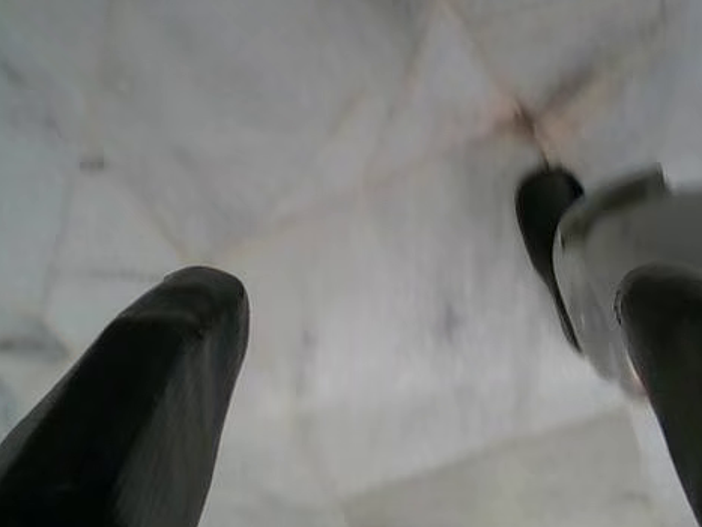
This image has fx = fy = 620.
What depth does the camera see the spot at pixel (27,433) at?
Close to 6.2cm.
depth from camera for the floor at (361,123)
60.1cm, roughly.
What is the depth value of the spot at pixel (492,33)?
I'd estimate 55.8cm.
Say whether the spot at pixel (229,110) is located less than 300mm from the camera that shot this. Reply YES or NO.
NO
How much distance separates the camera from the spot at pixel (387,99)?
Somewhere near 59.1cm.
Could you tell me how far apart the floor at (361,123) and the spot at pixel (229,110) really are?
About 13.7cm.
